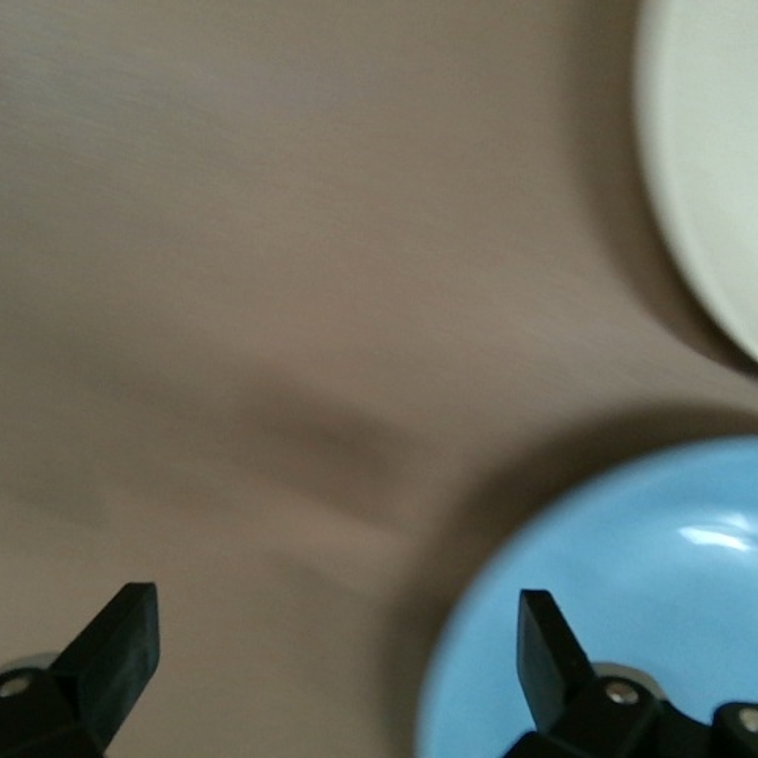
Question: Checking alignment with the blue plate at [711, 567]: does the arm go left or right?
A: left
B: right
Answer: B

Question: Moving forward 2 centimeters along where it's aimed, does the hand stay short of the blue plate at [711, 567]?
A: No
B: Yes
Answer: B

